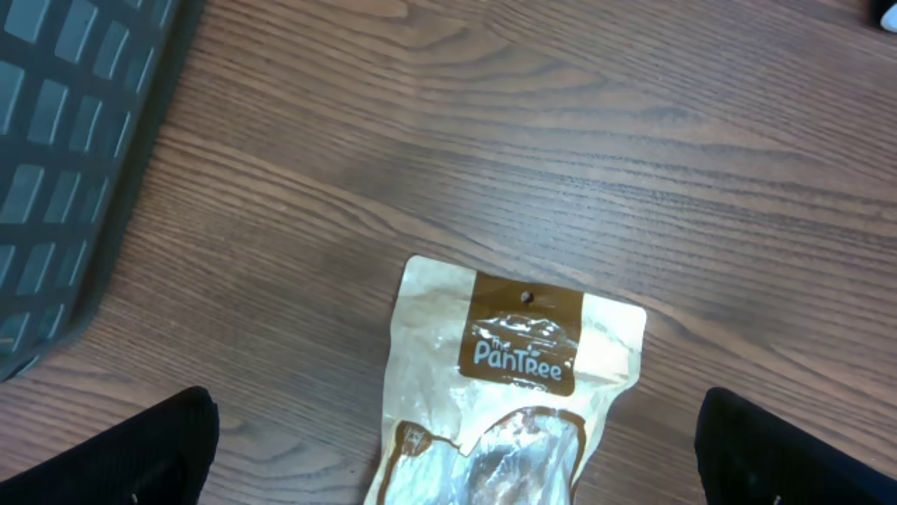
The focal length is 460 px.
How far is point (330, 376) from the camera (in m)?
0.29
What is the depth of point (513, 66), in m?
0.28
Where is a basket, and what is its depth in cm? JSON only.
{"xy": [56, 155], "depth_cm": 20.0}
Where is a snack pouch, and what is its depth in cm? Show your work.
Location: (517, 349)
Edge pixels: (384, 379), (607, 411)
Span in the image = sqrt((607 - 384)^2 + (411 - 379)^2) = 225 px
Real span ≈ 14.0 cm
Distance = focal length * real span / span in the image = 460 * 14.0 / 225 = 28.6 cm
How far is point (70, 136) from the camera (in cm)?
20.4
